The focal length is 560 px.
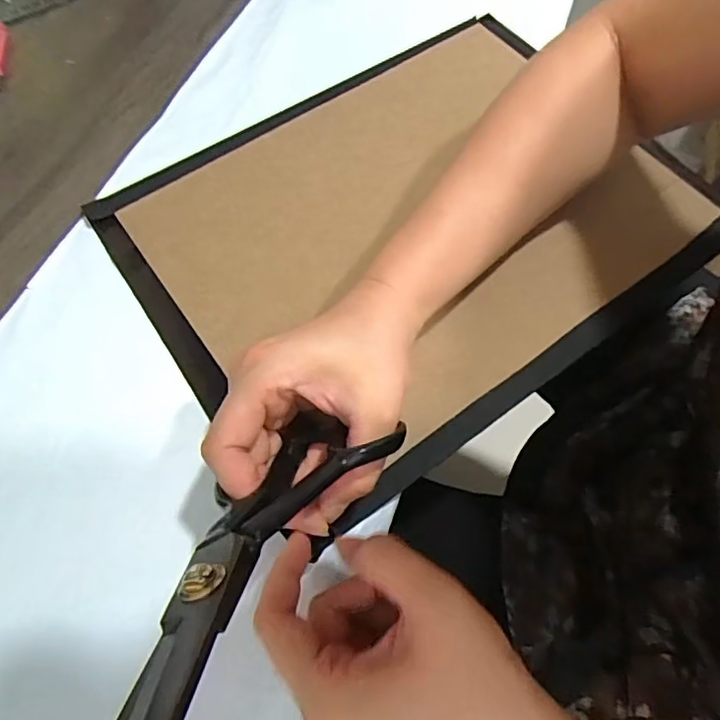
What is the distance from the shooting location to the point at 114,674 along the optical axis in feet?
0.85

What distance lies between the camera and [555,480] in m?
0.50

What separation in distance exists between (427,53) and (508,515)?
391 millimetres

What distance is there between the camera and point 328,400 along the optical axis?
26.0 centimetres

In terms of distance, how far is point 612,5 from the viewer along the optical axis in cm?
32.0

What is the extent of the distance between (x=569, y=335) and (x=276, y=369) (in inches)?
7.51

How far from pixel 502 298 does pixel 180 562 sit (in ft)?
0.78

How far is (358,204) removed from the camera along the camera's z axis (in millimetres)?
396

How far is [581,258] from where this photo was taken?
14.39 inches

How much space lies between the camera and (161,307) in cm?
35.8

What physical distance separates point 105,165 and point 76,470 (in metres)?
0.24

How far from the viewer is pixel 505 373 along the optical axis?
332 mm

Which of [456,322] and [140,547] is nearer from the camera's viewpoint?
[140,547]

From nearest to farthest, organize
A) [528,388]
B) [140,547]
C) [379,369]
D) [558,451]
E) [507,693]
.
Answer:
[507,693] < [379,369] < [140,547] < [528,388] < [558,451]

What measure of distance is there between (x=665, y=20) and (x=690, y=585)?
0.33 metres

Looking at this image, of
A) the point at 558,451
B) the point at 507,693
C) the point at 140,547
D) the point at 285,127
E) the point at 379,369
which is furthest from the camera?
the point at 558,451

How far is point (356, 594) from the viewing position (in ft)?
0.83

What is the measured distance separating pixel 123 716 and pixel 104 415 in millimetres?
205

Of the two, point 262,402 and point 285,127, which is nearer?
point 262,402

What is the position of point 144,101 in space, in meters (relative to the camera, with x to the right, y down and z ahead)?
(-0.169, -0.202, 0.450)

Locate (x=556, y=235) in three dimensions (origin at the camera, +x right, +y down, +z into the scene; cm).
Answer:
(13.1, -8.3, 37.2)

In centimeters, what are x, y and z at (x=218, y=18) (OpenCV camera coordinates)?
(-12.3, -29.8, 49.9)

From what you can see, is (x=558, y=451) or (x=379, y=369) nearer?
(x=379, y=369)
